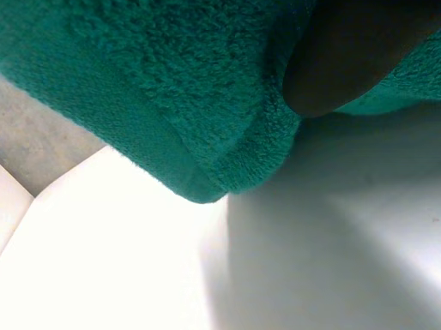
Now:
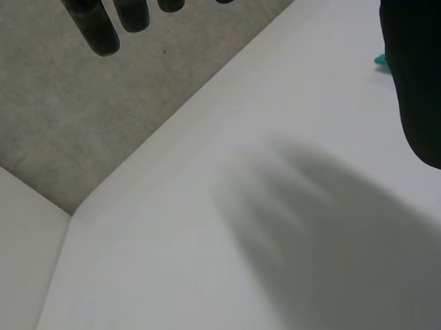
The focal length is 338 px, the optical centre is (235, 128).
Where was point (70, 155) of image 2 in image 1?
[44, 136]
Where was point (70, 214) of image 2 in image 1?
[34, 196]
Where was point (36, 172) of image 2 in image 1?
[6, 148]
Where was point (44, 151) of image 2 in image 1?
[18, 128]
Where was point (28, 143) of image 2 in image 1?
[4, 118]
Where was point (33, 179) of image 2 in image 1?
[2, 154]
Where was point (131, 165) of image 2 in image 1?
[103, 155]
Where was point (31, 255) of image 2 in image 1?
out of view
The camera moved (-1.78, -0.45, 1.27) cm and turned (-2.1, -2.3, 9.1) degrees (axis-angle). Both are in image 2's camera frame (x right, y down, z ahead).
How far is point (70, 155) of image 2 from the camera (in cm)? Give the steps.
In image 1: (44, 136)
Lens distortion: small
Without the rotation = (44, 136) rotated by (2.1, 2.3, -9.1) degrees = (64, 152)
Disparity in x = 64 - 70 = -6 px, too small to triangulate
Depth ≈ 64.0 cm
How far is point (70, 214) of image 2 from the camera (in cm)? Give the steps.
In image 1: (34, 196)
Lens distortion: small
Without the rotation = (34, 196) rotated by (2.1, 2.3, -9.1) degrees = (65, 211)
Disparity in x = 65 - 70 = -5 px, too small to triangulate
Depth ≈ 67.0 cm
